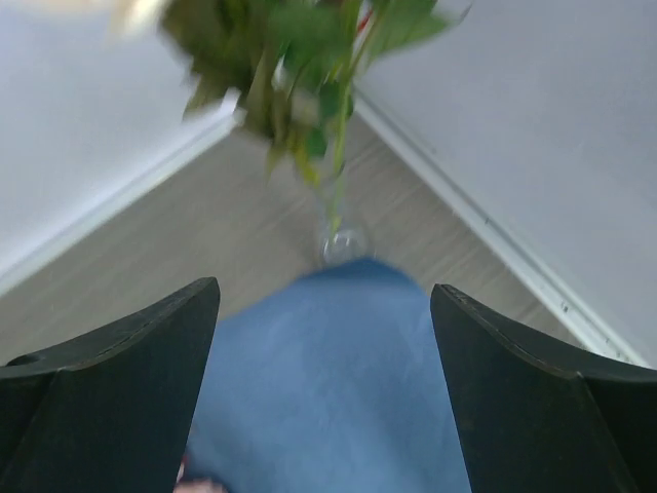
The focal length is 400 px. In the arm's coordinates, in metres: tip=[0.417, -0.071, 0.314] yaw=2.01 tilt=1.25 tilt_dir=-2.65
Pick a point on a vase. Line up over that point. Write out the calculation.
Vase: at (338, 242)
Where the gripper would land: (371, 363)
Gap right in the image ≈ -0.035 m
Gap up in the image ≈ 0.136 m
Image right, in the arm's axes = (cos(yaw), sin(yaw)) = (cos(2.01), sin(2.01)) = (-0.425, 0.905)
Image up, in the arm's axes = (-sin(yaw), cos(yaw)) = (-0.905, -0.425)
Move = gap right · image right + gap up · image up = -0.035 · (-0.425, 0.905) + 0.136 · (-0.905, -0.425) = (-0.108, -0.089) m
Goal = tip + move = (0.417, -0.071) + (-0.108, -0.089) = (0.309, -0.160) m
Length of the move = √((-0.108)² + (-0.089)²) = 0.140 m
Lined up before the move (within 0.02 m)? 0.140 ≥ 0.02, so no
